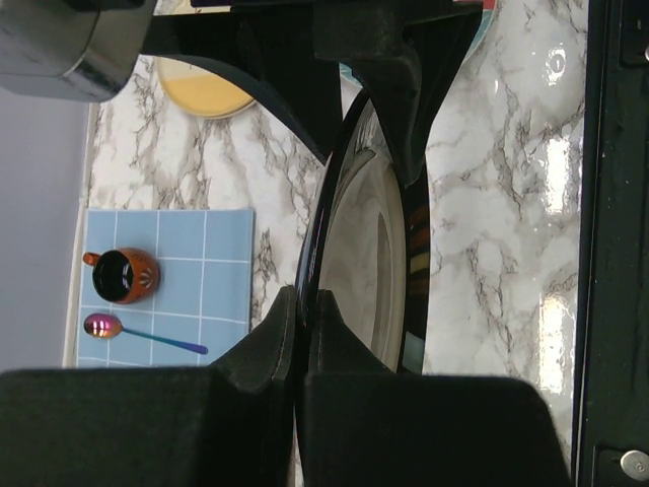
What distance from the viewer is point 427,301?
0.983 ft

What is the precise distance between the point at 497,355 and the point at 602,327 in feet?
0.369

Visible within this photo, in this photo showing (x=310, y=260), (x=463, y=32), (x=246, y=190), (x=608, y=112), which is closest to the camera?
(x=310, y=260)

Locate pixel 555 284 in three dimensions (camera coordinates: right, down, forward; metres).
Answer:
(0.254, 0.040, 0.439)

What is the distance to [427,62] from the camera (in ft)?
0.503

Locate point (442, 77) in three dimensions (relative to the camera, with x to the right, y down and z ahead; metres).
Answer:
(0.050, -0.074, 0.172)

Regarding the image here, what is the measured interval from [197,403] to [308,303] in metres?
0.081

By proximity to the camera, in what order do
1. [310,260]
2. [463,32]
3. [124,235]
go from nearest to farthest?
[310,260] < [463,32] < [124,235]

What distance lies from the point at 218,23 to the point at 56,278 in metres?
0.652

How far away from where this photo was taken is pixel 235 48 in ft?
0.442

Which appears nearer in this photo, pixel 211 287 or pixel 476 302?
pixel 476 302

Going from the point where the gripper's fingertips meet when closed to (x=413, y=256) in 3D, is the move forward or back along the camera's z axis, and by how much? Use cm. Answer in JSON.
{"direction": "forward", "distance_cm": 13.2}

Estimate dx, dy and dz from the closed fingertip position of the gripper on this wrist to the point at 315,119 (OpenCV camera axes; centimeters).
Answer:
(0.1, -7.9, 3.7)

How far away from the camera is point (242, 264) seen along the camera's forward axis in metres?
0.551

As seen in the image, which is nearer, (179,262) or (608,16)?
(608,16)

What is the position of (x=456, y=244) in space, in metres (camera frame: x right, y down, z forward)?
(0.154, -0.005, 0.472)

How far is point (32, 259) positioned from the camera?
590 mm

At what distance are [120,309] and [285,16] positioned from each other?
0.581m

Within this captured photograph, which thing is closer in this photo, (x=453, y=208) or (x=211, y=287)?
(x=453, y=208)

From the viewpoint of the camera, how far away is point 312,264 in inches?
4.58

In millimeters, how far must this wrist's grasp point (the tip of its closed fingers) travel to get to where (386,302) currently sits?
106

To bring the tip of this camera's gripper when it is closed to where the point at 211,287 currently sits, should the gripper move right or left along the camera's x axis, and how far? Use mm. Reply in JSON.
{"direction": "left", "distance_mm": 159}

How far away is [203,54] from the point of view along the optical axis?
0.125 meters

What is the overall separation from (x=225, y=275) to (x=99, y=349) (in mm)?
256

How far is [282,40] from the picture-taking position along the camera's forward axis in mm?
155

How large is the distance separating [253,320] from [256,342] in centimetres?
46.8

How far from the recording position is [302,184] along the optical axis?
0.534 m
